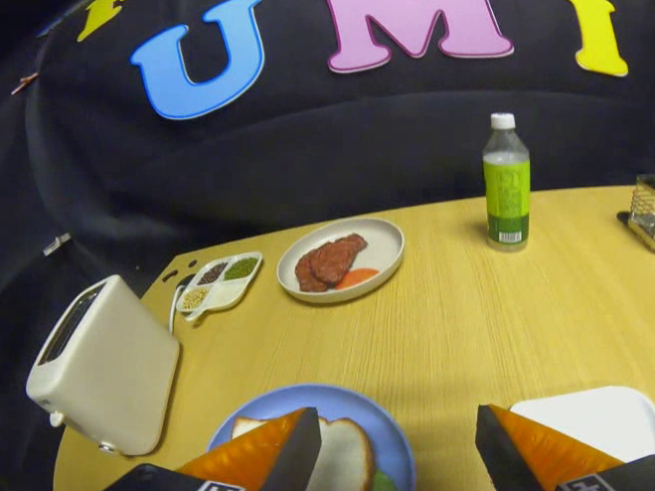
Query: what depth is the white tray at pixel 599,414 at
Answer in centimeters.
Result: 17.0 cm
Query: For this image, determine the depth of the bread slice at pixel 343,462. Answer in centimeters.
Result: 20.6 cm
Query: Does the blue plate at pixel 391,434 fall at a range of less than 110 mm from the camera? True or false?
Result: false
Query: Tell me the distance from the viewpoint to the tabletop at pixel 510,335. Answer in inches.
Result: 11.8 in
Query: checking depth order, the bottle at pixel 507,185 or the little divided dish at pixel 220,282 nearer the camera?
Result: the bottle
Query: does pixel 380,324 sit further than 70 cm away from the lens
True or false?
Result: false
